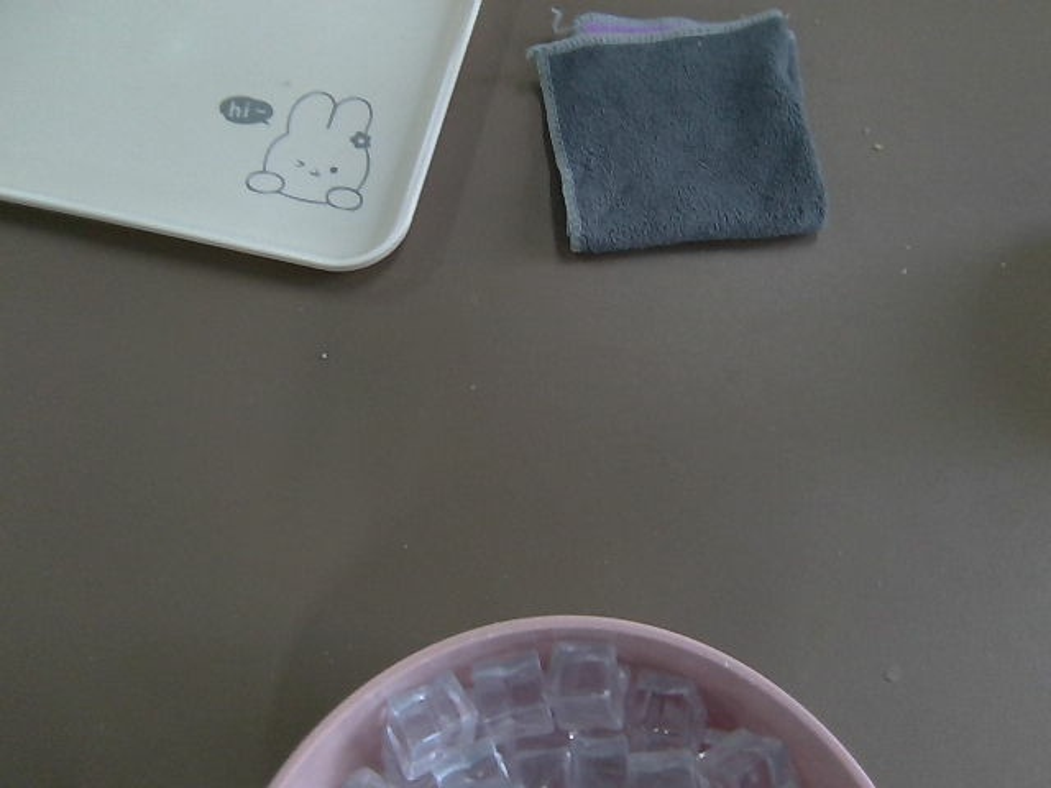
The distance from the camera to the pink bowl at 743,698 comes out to 23.2cm.
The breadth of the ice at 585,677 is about 2.5cm.
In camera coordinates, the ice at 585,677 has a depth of 24.3cm.
